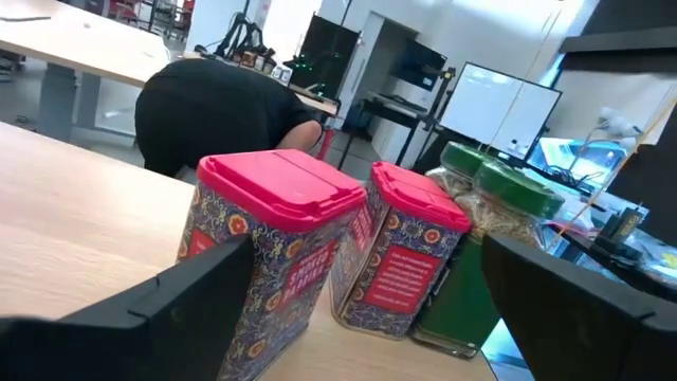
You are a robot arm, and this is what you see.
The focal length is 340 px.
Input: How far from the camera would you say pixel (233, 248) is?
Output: 90 millimetres
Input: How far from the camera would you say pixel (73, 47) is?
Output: 1265 millimetres
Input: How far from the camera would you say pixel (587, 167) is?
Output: 3064 millimetres
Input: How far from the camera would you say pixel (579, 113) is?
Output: 3498 millimetres
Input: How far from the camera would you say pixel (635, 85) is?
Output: 2981 millimetres
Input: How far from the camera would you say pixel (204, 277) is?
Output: 75 millimetres
